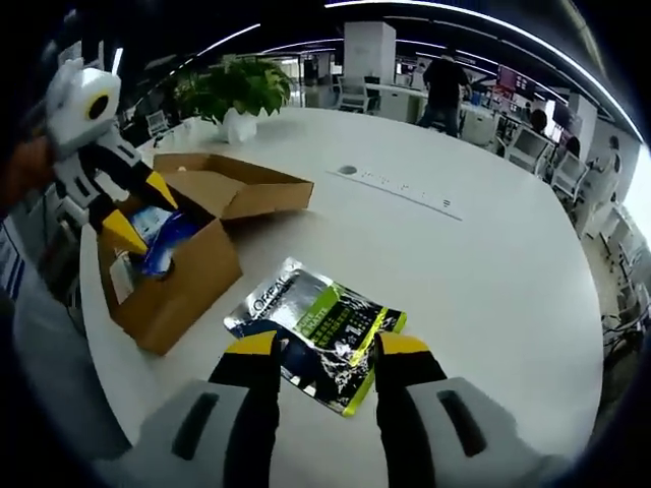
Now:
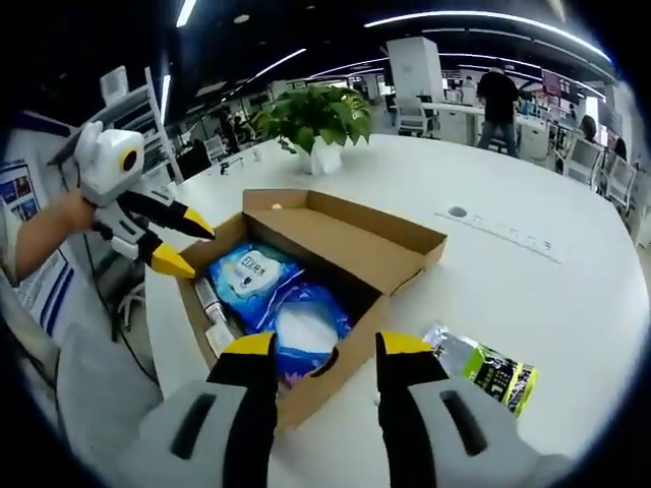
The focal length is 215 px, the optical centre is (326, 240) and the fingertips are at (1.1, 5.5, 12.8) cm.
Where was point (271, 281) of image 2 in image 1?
[160, 226]
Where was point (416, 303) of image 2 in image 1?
[277, 243]
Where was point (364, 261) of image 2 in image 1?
[213, 197]
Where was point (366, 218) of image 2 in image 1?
[243, 171]
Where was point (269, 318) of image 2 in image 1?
[151, 254]
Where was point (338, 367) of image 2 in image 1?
[180, 279]
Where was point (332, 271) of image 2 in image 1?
[194, 209]
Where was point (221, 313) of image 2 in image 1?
[127, 258]
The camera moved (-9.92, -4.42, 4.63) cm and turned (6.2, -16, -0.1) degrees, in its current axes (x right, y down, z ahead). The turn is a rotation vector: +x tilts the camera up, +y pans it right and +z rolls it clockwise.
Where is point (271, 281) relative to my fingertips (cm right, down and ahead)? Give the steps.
Same point in image 1: (160, 226)
Lens distortion: too large to triangulate
Depth ≈ 26.8 cm
Right of the camera ≈ -7.1 cm
Down from the camera ≈ 5.3 cm
From the fingertips = (right, down, depth) − fingertips = (-7.1, 5.3, 26.8) − (1.1, 5.5, 12.8) = (-8.2, -0.2, 14.0) cm
If I closed now, would that point be between the fingertips? no
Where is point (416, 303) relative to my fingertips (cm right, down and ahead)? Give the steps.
Same point in image 1: (277, 243)
Lens distortion: too large to triangulate
Depth ≈ 24.8 cm
Right of the camera ≈ 11.5 cm
Down from the camera ≈ 8.0 cm
From the fingertips = (right, down, depth) − fingertips = (11.5, 8.0, 24.8) − (1.1, 5.5, 12.8) = (10.4, 2.5, 12.0) cm
If I closed now, would that point be between the fingertips? no
